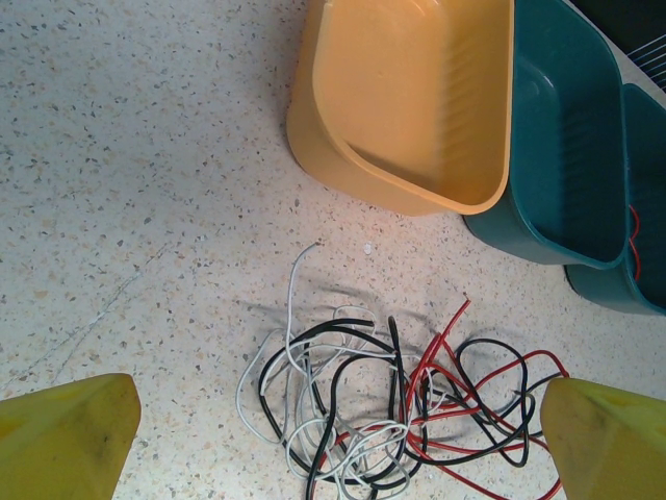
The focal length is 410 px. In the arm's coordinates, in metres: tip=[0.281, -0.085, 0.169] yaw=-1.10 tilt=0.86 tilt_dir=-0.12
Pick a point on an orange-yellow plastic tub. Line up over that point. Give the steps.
Orange-yellow plastic tub: pixel (399, 120)
Spot straight below the gripper: (186, 360)
Gap right in the picture ≈ 0.152 m
Gap up in the picture ≈ 0.186 m
Picture right, in the arm's axes = (cos(yaw), sin(yaw)) = (cos(-1.10), sin(-1.10)) = (0.454, -0.891)
Picture up, in the arm's axes = (-sin(yaw), cos(yaw)) = (0.891, 0.454)
Move = gap right × picture right + gap up × picture up = 0.152 × (0.454, -0.891) + 0.186 × (0.891, 0.454) = (0.235, -0.051) m
Goal = tip + move = (0.281, -0.085) + (0.235, -0.051) = (0.516, -0.136) m
Length of the move = √(0.235² + (-0.051)²) = 0.240 m
Already lined up (within 0.02 m)? 0.240 ≥ 0.02, so no
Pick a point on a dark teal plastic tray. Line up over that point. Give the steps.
Dark teal plastic tray: pixel (558, 214)
Spot straight below the gripper: (186, 360)
Gap right in the picture ≈ 0.356 m
Gap up in the picture ≈ 0.137 m
Picture right, in the arm's axes = (cos(yaw), sin(yaw)) = (cos(-1.10), sin(-1.10)) = (0.454, -0.891)
Picture up, in the arm's axes = (-sin(yaw), cos(yaw)) = (0.891, 0.454)
Move = gap right × picture right + gap up × picture up = 0.356 × (0.454, -0.891) + 0.137 × (0.891, 0.454) = (0.284, -0.255) m
Goal = tip + move = (0.281, -0.085) + (0.284, -0.255) = (0.565, -0.340) m
Length of the move = √(0.284² + (-0.255)²) = 0.382 m
Already lined up (within 0.02 m)? 0.382 ≥ 0.02, so no
